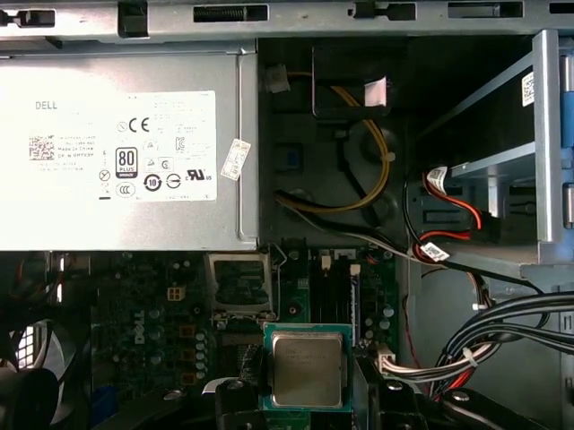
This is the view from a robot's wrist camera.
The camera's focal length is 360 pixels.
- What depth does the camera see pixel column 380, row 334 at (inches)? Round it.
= 11
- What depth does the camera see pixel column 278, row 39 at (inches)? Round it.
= 5
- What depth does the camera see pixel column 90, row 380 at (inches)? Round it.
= 9
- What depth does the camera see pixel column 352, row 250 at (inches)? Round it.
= 11
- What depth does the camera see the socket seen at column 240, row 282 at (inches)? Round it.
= 11
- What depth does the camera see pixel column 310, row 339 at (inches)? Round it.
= 6
